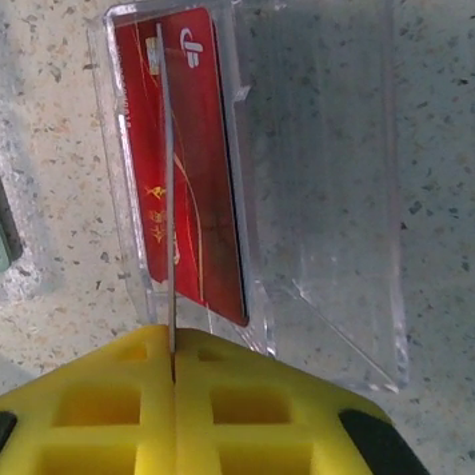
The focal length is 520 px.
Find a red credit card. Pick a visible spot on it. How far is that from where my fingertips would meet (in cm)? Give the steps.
Where the fingertips would meet: pixel (175, 354), depth ≈ 9.3 cm
Red credit card: pixel (208, 274), depth ≈ 15.4 cm
Ahead = object depth − fingertip depth = 15.4 − 9.3 = 6.1 cm
Right of the fingertips ≈ 1.1 cm
Down from the fingertips ≈ -0.1 cm
Distance = √(ahead² + right² + down²) = √(6.1² + 1.1² + (-0.1)²) = 6.2 cm
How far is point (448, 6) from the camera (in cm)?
16.5
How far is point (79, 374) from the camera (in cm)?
7.2
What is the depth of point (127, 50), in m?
0.147
